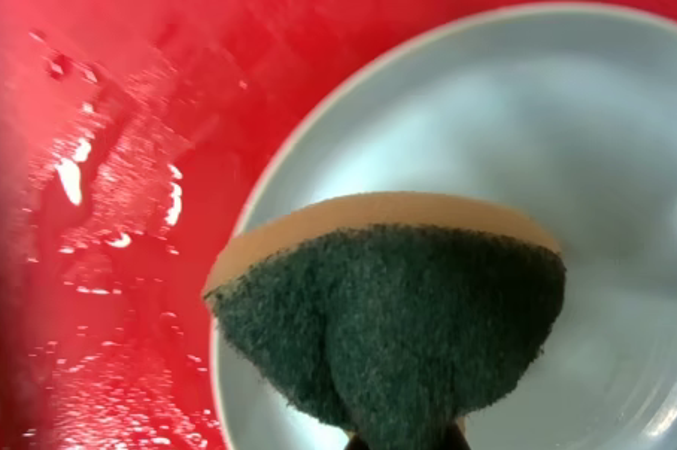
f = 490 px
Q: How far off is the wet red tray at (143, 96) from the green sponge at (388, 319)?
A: Roughly 9.9cm.
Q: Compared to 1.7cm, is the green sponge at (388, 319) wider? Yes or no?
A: Yes.
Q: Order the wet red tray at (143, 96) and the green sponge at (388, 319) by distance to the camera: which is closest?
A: Pretty sure it's the green sponge.
